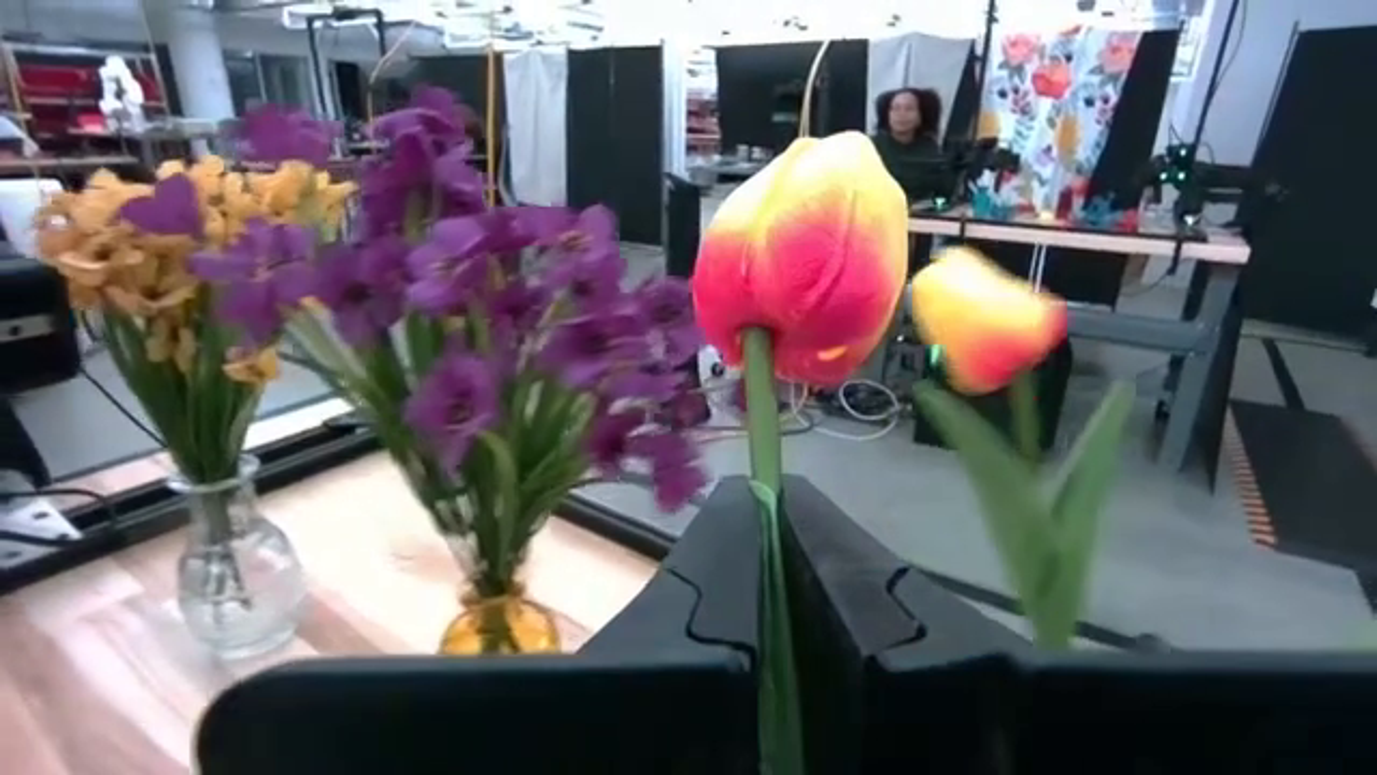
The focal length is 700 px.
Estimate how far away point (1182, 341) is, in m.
2.422
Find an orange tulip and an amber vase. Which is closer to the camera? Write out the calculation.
Orange tulip: pixel (801, 270), depth: about 10.5 cm
Amber vase: pixel (504, 625), depth: about 35.4 cm
Depths: 10.5 < 35.4
Closer: orange tulip
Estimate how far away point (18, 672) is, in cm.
46.8
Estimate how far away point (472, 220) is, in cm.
25.3
